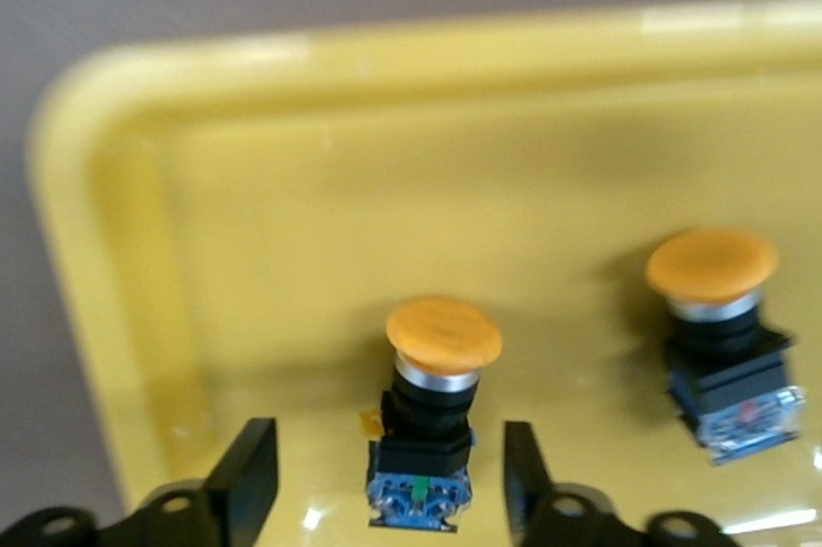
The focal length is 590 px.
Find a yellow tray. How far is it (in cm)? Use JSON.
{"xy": [245, 195], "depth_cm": 19.0}
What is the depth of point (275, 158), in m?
0.188
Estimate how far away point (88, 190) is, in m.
0.164
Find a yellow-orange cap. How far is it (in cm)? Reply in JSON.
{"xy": [445, 336], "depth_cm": 19.1}
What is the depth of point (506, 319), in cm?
21.3
